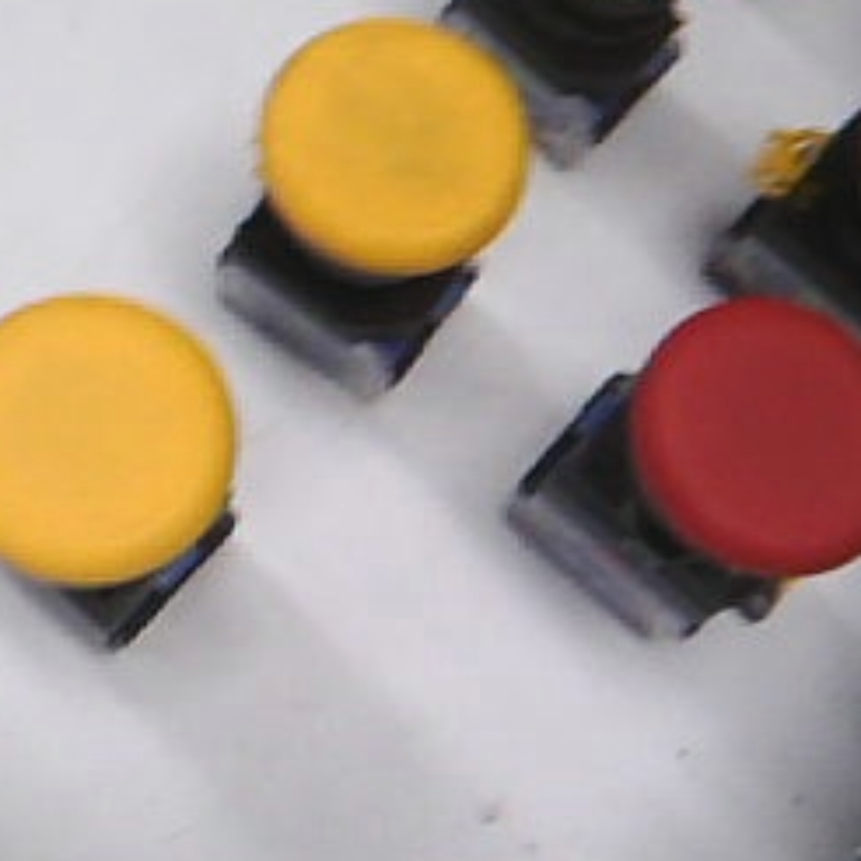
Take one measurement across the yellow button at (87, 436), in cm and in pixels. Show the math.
True span ≈ 3.7 cm
Opposite edges: (87, 295), (87, 586)
Span in the image = 586 - 295 = 291 px
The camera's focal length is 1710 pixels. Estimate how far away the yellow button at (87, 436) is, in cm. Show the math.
Depth = focal length · true span / span in the image = 1710 · 3.7 / 291 = 21.7 cm
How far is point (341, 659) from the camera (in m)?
0.288
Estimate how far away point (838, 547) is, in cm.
22.7
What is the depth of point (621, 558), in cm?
27.0
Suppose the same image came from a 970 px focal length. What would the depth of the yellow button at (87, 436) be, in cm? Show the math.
Depth = focal length · true span / span in the image = 970 · 3.7 / 291 = 12.3 cm
